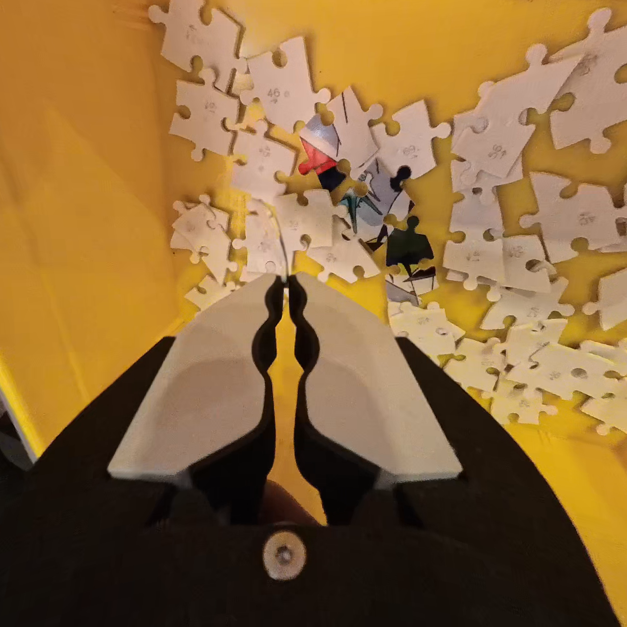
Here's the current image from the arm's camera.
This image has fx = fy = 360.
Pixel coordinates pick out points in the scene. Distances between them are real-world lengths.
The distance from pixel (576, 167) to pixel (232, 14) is fourteen centimetres.
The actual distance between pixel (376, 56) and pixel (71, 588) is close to sixteen centimetres.
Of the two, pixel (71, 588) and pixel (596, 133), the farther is pixel (596, 133).
